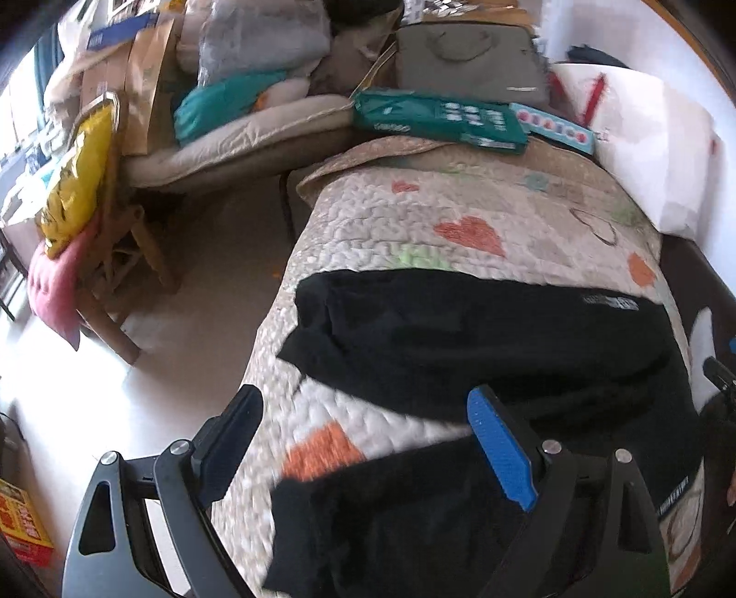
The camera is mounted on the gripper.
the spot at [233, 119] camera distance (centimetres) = 41.0
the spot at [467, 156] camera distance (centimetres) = 45.1
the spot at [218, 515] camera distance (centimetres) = 19.3
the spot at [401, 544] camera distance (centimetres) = 14.9
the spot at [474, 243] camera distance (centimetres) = 33.7
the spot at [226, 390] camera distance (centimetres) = 55.9
